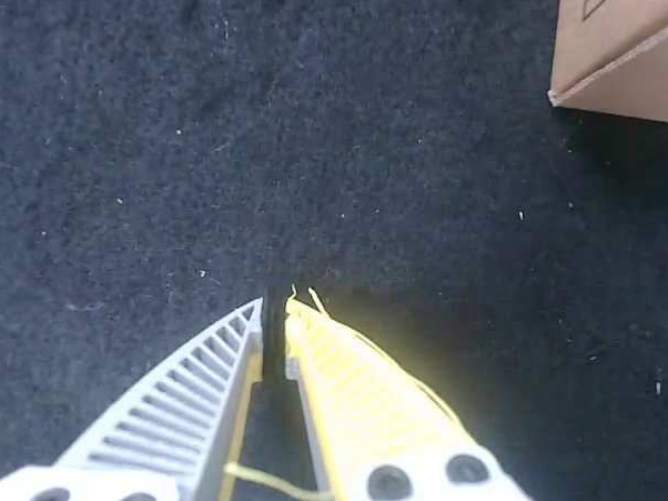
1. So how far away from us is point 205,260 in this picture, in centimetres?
14.2 centimetres
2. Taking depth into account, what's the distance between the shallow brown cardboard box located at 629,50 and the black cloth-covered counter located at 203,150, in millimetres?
112 millimetres
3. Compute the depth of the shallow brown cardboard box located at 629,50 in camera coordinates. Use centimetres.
11.4 centimetres
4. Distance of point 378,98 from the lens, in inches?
5.9 inches
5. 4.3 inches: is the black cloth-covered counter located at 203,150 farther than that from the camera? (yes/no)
yes
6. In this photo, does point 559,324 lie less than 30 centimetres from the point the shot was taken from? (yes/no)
yes
